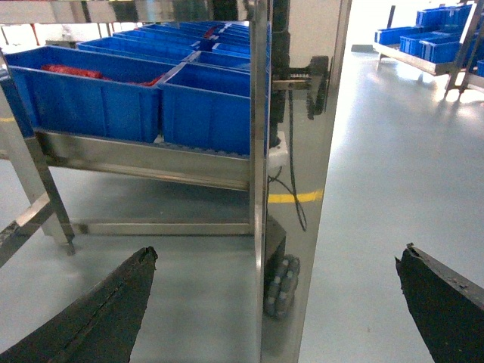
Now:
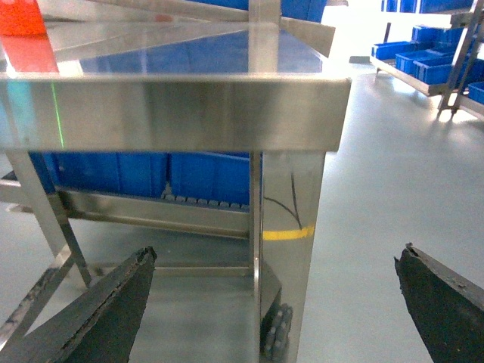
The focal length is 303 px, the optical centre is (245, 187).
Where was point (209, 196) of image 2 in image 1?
[206, 143]
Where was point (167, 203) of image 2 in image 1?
[158, 148]
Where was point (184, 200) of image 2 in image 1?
[178, 147]
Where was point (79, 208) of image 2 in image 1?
[61, 154]
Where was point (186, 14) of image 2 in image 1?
out of view
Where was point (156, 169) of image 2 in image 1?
[146, 110]
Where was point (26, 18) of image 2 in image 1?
out of view
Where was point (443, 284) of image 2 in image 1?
on the gripper
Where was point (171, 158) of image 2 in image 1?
[163, 95]
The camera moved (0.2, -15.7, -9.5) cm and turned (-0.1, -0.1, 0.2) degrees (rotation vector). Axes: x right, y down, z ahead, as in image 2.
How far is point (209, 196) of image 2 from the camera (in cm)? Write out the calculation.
In image 1: (206, 143)
Lens distortion: small
Without the rotation = (206, 143) rotated by (0.1, 0.1, -0.2) degrees = (206, 143)
Disparity in y = 143 − 196 = -53 px
Pixels from centre = 143 − 187 = -44 px
Depth = (focal length × move down − pixels from centre × move ahead) / disparity = (303 × (-15.7) − (-44) × (-9.5)) / (-53) = (-4757.1 − 418) / (-53) = -5175.1 / (-53) = 97.6 cm
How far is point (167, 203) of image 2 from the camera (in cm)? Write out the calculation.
In image 1: (158, 148)
Lens distortion: small
Without the rotation = (158, 148) rotated by (0.1, 0.1, -0.2) degrees = (158, 148)
Disparity in y = 148 − 203 = -55 px
Pixels from centre = 148 − 187 = -39 px
Depth = (focal length × move down − pixels from centre × move ahead) / disparity = (303 × (-15.7) − (-39) × (-9.5)) / (-55) = (-4757.1 − 370.5) / (-55) = -5127.6 / (-55) = 93.2 cm
